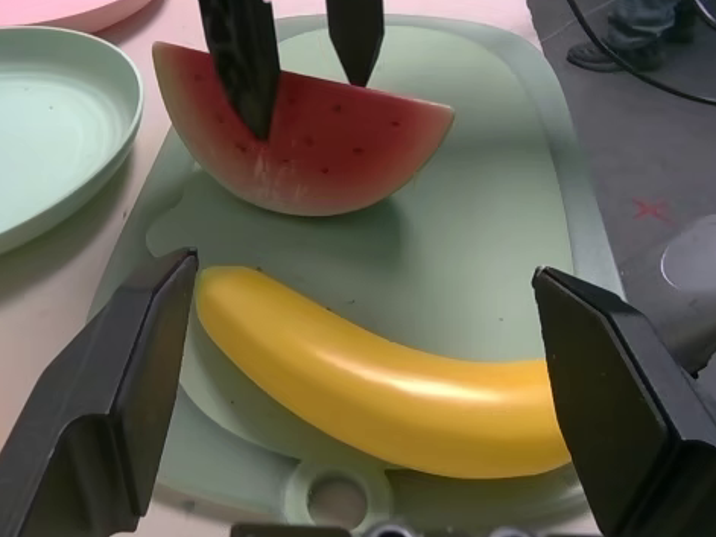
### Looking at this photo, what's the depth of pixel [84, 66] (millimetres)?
Approx. 343 millimetres

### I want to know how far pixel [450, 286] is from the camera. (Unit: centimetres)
Approx. 25.3 centimetres

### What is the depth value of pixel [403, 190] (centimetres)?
Approx. 29.2 centimetres

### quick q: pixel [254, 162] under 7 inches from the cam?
No

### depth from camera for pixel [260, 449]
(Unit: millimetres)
Approx. 206 millimetres

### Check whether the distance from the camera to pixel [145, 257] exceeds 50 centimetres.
No

